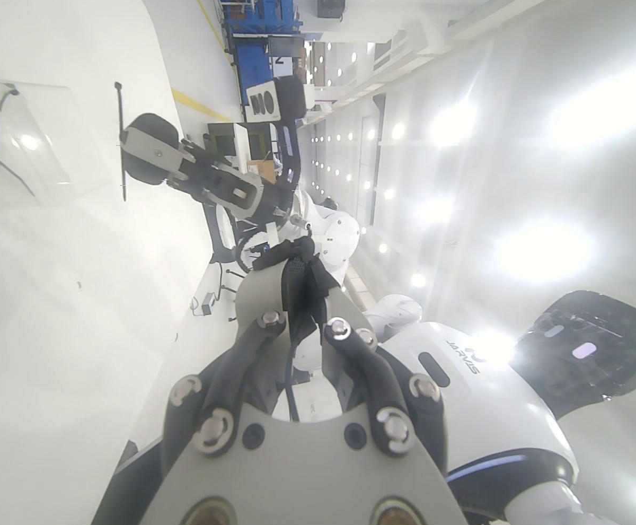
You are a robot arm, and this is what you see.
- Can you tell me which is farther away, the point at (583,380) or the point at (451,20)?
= point at (451,20)
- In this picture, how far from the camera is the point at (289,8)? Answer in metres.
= 4.37
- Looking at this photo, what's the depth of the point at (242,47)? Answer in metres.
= 5.04
